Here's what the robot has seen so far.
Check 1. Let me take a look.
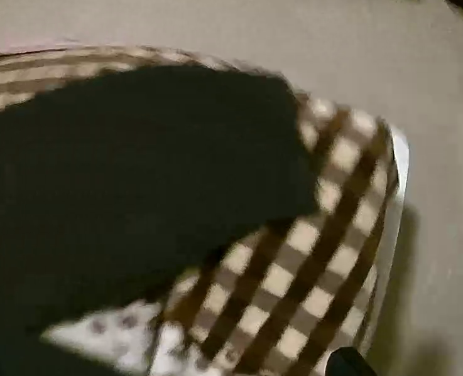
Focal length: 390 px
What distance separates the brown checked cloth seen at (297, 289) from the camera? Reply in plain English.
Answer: Judging by eye, the brown checked cloth seen at (297, 289) is 16.0 centimetres from the camera.
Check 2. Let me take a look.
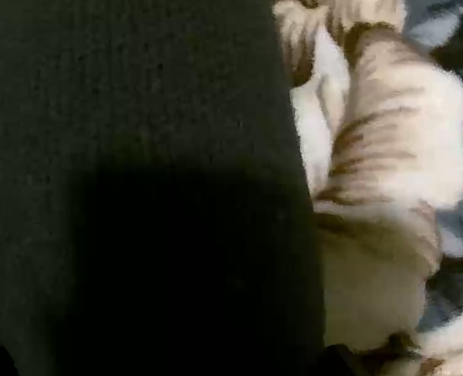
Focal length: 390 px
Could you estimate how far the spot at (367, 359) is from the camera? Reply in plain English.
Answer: The spot at (367, 359) appears at a camera distance of 11.4 centimetres.
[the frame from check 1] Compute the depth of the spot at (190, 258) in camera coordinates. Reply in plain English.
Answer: Looking through the camera, the spot at (190, 258) is about 16.7 centimetres away.
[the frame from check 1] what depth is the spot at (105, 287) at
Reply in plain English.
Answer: The spot at (105, 287) lies at roughly 17.2 centimetres from the camera.
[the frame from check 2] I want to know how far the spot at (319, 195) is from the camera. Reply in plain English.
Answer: The picture puts the spot at (319, 195) at a depth of 12.3 centimetres.
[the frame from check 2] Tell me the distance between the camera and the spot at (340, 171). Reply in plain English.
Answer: The spot at (340, 171) lies at roughly 12.0 centimetres from the camera.
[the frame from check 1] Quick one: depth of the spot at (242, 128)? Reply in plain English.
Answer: The picture puts the spot at (242, 128) at a depth of 17.9 centimetres.
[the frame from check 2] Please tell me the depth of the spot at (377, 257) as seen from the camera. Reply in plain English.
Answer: The spot at (377, 257) lies at roughly 11.4 centimetres from the camera.
